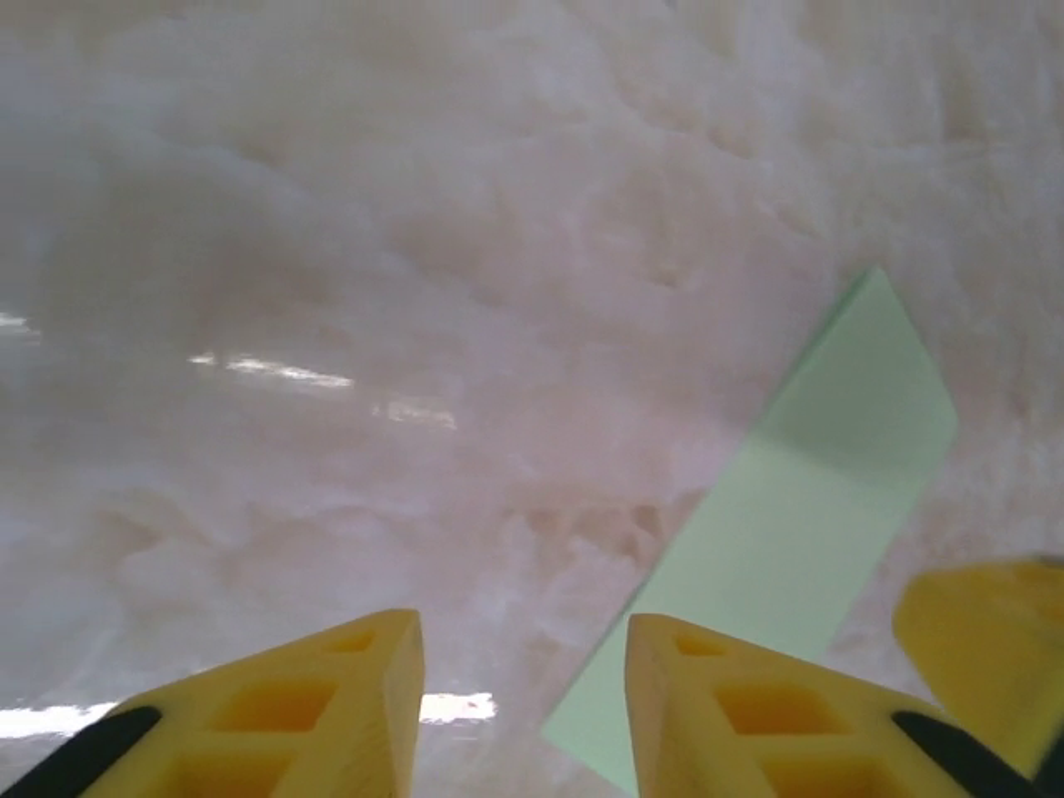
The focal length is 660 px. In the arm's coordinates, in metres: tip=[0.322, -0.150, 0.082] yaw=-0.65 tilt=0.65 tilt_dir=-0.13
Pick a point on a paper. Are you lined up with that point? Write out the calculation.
Paper: pixel (800, 499)
Spot straight below the gripper: (362, 517)
Offset right in the picture ≈ 0.157 m
Offset up in the picture ≈ -0.019 m, after correcting for the viewing angle (in raw pixels, the point is above the landing spot)
Picture right, in the arm's axes = (cos(yaw), sin(yaw)) = (cos(-0.65), sin(-0.65)) = (0.796, -0.605)
Picture up, in the arm's axes = (-sin(yaw), cos(yaw)) = (0.605, 0.796)
Move = offset right × picture right + offset up × picture up = 0.157 × (0.796, -0.605) + (-0.019) × (0.605, 0.796) = (0.113, -0.110) m
Goal = tip + move = (0.322, -0.150) + (0.113, -0.110) = (0.435, -0.260) m
Length of the move = √(0.113² + (-0.110)²) = 0.158 m
Lined up (within 0.02 m)? 0.158 ≥ 0.02, so no
